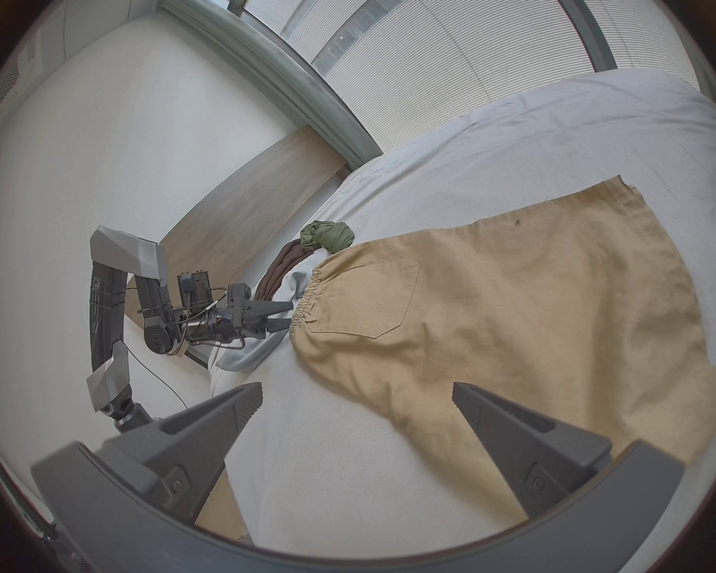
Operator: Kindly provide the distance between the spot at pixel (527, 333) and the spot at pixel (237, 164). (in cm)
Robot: Roughly 134.6cm in a straight line.
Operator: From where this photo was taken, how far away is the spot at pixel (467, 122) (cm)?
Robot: It's 57.0cm away.
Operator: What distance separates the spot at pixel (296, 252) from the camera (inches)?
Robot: It's roughly 20.9in from the lens.
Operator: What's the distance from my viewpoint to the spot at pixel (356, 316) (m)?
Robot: The camera is 0.238m from the spot at pixel (356, 316).
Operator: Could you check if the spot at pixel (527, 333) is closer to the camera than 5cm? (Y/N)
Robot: N
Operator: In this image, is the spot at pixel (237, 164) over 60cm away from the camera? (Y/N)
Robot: Y
